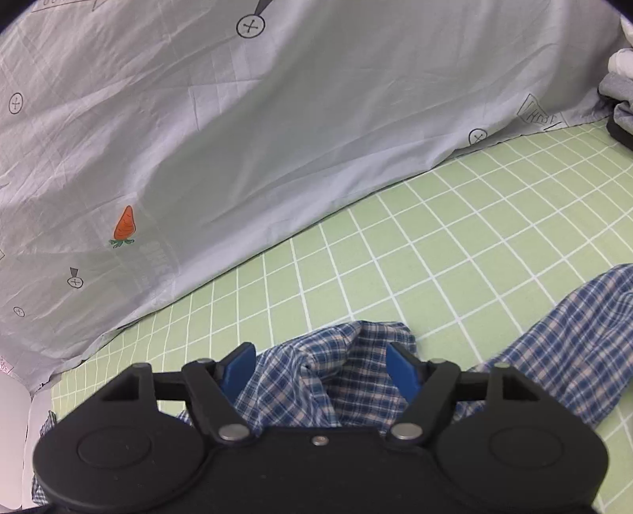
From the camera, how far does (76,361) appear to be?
0.40 meters

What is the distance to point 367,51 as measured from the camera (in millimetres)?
241

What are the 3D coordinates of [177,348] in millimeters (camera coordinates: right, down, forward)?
(-170, 87, 307)

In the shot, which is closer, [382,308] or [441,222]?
[382,308]

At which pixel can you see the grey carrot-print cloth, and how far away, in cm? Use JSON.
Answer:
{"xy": [277, 138], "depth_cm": 29.5}

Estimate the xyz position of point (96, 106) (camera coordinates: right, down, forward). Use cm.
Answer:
(-23.2, -17.2, 19.9)

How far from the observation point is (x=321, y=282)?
284mm

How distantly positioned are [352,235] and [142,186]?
23.9 centimetres

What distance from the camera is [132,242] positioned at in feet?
1.04

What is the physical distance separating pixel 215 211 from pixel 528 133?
1.372ft

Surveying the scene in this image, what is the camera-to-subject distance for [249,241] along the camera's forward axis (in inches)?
13.73

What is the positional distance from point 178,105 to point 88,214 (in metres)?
0.17

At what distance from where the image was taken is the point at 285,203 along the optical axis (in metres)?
0.34

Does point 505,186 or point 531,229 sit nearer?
point 531,229

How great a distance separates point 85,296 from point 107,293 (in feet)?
0.14

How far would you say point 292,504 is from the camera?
37 millimetres

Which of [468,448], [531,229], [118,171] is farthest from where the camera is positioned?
[118,171]

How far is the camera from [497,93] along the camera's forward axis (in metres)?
0.26
